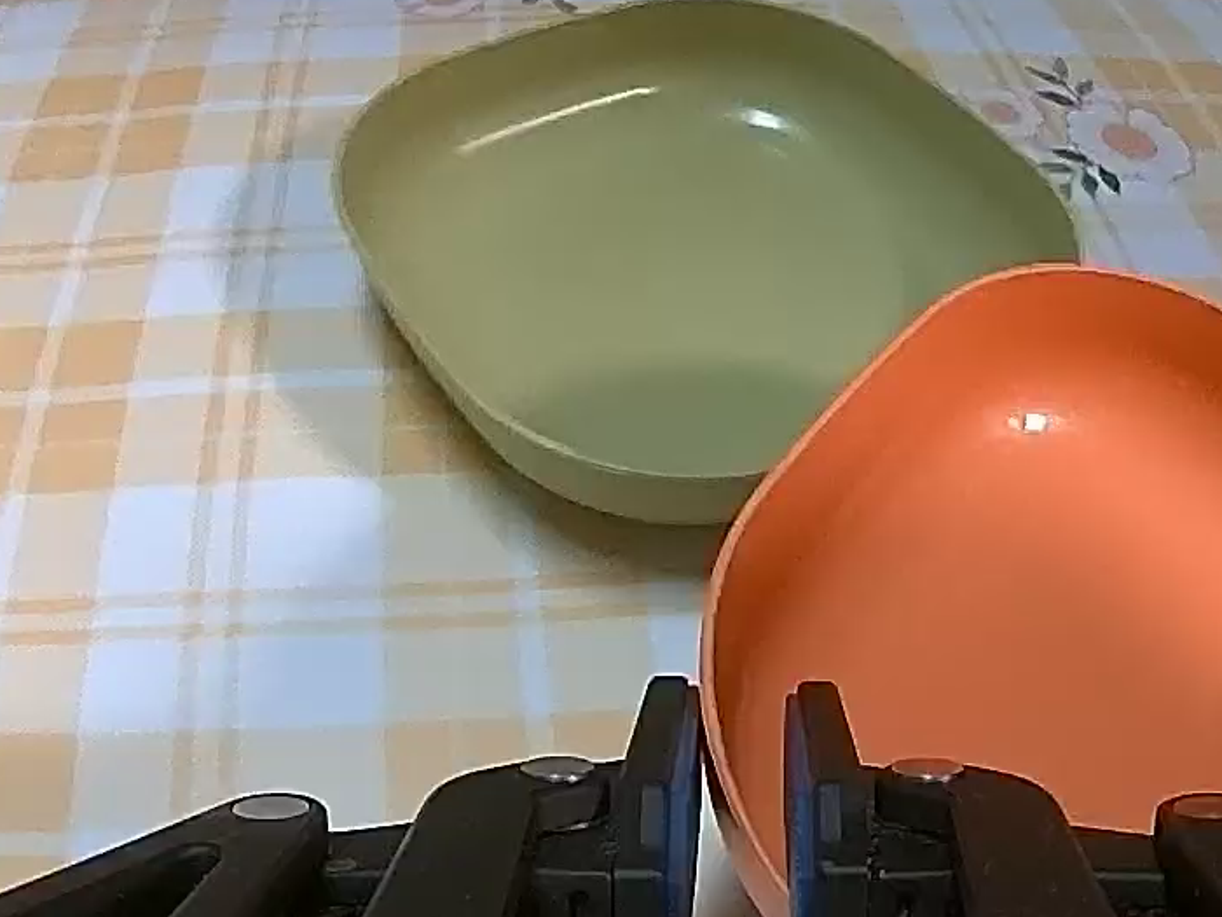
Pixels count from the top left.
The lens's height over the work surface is 21 centimetres.
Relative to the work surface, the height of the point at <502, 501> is 0 centimetres.
